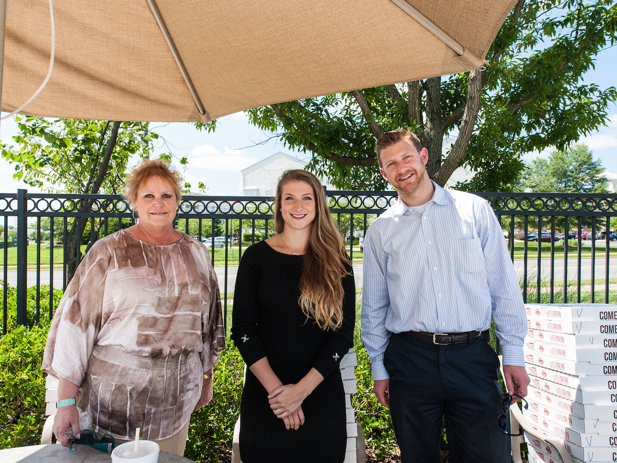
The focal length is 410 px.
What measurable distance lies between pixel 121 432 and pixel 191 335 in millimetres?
542

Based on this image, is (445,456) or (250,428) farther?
(445,456)

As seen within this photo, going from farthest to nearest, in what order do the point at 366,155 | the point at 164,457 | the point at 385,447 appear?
1. the point at 366,155
2. the point at 385,447
3. the point at 164,457

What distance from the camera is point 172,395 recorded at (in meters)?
2.03

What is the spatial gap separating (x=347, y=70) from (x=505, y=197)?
2347mm

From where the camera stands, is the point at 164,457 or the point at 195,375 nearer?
the point at 164,457

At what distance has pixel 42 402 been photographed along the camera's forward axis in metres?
2.92

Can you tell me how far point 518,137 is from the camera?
7316mm

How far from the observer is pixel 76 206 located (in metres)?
3.63

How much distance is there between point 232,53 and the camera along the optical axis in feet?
6.28

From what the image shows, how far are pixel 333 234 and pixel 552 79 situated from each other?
17.0 ft

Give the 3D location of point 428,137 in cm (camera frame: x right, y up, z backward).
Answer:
(178, 139, -612)

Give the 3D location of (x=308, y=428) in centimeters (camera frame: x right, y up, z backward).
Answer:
(0, -101, -211)

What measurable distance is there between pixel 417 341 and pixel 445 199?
2.65ft

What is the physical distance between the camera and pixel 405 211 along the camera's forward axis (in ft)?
7.87

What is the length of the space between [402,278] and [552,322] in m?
1.09

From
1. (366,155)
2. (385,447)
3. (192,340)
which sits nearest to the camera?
(192,340)

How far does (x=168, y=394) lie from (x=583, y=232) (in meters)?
69.0

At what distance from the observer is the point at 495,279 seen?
2.32m

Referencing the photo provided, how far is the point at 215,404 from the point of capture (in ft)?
9.71

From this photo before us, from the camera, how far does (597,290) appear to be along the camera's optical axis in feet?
40.1

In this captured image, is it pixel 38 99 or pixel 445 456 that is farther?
pixel 445 456

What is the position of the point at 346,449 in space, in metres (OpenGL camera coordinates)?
(0.21, -1.20, -2.27)
